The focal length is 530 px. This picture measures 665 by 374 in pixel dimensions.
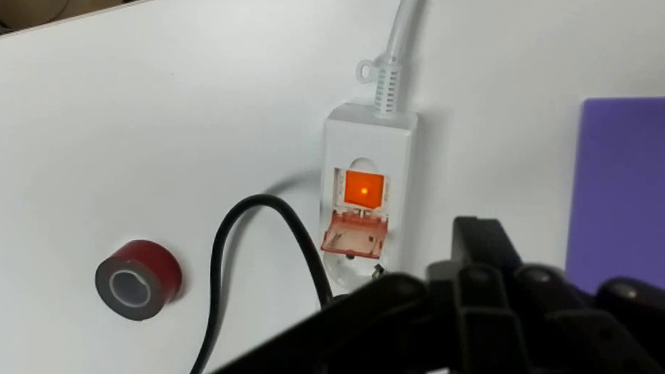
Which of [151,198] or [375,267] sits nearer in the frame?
[375,267]

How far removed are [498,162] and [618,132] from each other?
0.226ft

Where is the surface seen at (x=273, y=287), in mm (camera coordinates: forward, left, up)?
(376, 41, -71)

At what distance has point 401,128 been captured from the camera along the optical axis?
0.900 feet

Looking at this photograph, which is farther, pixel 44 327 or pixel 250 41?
pixel 44 327

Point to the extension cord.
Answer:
[370,138]

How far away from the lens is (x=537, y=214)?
314 mm

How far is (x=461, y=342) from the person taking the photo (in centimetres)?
9.3

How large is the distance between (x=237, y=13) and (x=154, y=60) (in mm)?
62

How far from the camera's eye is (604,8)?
0.27m

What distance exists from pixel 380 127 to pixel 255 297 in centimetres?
17.3

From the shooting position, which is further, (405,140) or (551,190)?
(551,190)

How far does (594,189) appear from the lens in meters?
0.30

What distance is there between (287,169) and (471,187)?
0.382 ft

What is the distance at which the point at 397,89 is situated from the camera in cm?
28.5

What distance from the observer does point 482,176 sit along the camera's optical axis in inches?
12.34

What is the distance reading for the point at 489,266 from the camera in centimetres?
13.0

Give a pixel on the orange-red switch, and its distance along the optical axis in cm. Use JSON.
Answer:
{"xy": [364, 189], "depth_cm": 29.0}

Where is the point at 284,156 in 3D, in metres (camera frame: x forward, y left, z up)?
(0.338, 0.030, 0.019)
